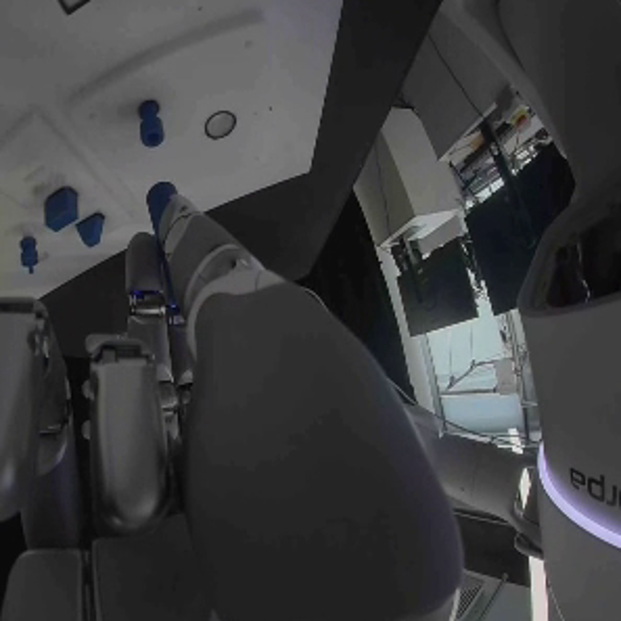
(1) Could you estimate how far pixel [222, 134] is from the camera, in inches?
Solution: 7.1 inches from the camera.
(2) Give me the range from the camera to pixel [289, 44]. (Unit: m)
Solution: 0.145 meters, roughly.
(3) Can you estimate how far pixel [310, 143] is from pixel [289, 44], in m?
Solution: Estimated: 0.105 meters.
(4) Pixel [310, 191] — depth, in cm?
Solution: 33.7 centimeters, roughly.
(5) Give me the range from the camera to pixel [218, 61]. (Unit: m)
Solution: Its depth is about 0.128 meters.
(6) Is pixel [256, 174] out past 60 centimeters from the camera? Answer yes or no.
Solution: no
